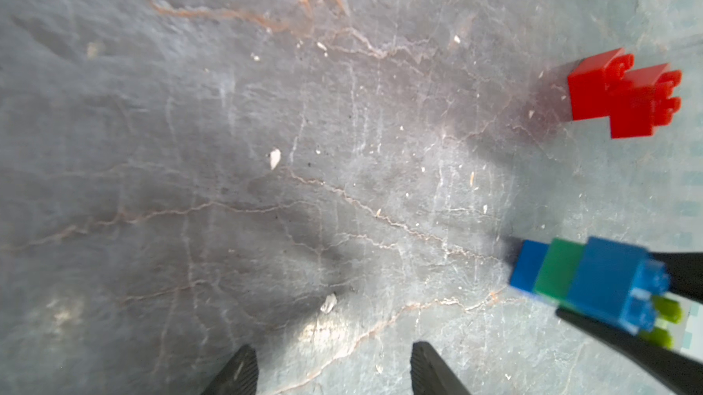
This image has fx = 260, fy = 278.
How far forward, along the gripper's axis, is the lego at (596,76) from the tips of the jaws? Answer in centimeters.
12.7

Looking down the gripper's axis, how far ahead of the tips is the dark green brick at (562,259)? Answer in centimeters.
6.1

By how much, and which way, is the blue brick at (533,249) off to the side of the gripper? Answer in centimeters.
13.3 right

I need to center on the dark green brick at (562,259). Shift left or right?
right

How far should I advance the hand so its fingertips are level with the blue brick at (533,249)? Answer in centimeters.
8.1

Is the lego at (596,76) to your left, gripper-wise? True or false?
False

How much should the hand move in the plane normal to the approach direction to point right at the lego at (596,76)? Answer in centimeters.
17.3 right and 8.5 up

